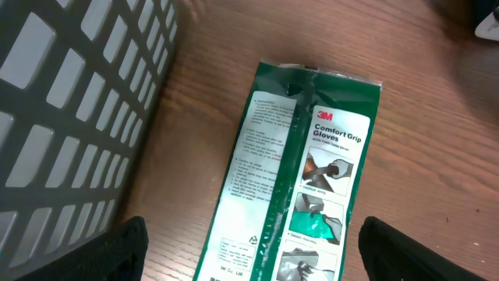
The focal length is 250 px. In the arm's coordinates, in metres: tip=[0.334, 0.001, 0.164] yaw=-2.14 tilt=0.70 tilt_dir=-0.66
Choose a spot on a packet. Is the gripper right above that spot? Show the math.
Packet: at (277, 231)
Spot straight below the gripper: (236, 214)
Gap right in the image ≈ 0.040 m
Gap up in the image ≈ -0.016 m
Image right, in the arm's axes = (cos(yaw), sin(yaw)) = (cos(-2.14), sin(-2.14)) = (-0.539, -0.842)
Image up, in the arm's axes = (-sin(yaw), cos(yaw)) = (0.842, -0.539)
Move = gap right * image right + gap up * image up = 0.040 * (-0.539, -0.842) + (-0.016) * (0.842, -0.539) = (-0.035, -0.025) m
Target = tip + move = (0.334, 0.001) + (-0.035, -0.025) = (0.299, -0.024) m
Length of the move = sqrt((-0.035)^2 + (-0.025)^2) = 0.043 m
Lined up (within 0.02 m)? 0.043 >= 0.02, so no
